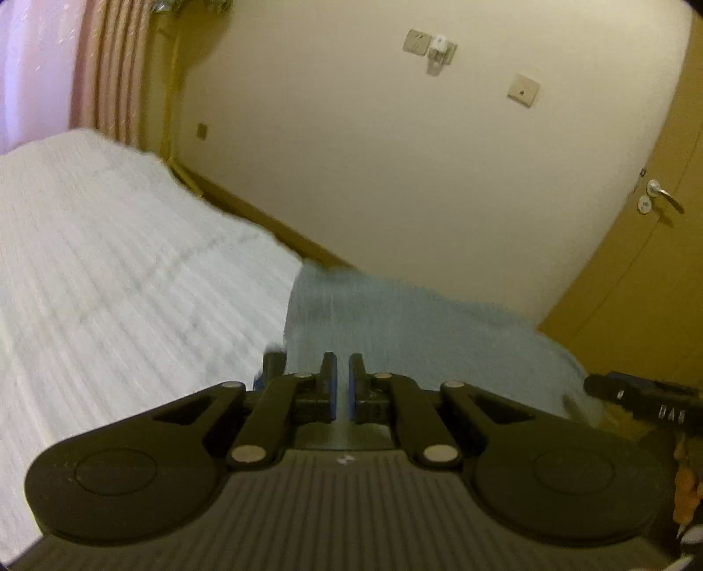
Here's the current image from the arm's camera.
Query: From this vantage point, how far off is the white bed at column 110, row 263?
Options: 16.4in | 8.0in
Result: 16.4in
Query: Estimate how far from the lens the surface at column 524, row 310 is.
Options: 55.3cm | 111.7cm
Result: 111.7cm
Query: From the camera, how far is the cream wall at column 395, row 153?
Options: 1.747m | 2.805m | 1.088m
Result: 1.088m
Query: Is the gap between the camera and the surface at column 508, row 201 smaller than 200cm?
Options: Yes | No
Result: Yes
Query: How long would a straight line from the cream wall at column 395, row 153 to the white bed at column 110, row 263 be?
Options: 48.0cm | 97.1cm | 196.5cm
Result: 97.1cm
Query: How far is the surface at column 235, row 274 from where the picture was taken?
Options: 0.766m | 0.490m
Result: 0.490m
